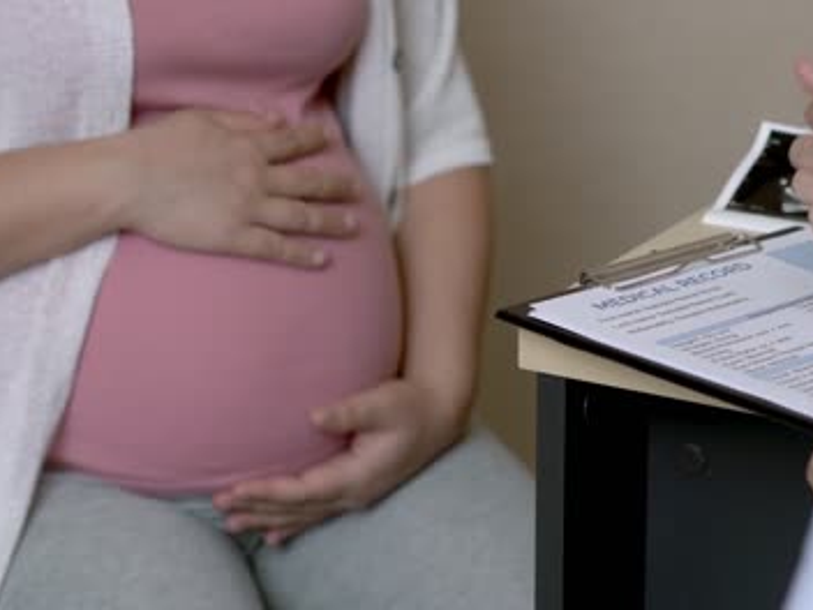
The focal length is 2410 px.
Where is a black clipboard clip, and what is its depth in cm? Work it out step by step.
Position in the image: (675, 259)
Endpoints: (580, 283), (800, 227)
Apparent span = √((800 - 580)² + (283 - 227)²) = 227 px
True span ≈ 14.4 cm
Depth = focal length · true span / apparent span = 2410 · 14.4 / 227 = 152.9 cm
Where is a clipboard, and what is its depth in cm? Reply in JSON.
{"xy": [682, 273], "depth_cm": 151.6}
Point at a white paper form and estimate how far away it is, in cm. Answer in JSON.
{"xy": [740, 324], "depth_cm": 143.2}
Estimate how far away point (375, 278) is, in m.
1.71
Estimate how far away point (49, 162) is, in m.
1.58
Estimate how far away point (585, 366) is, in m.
1.44
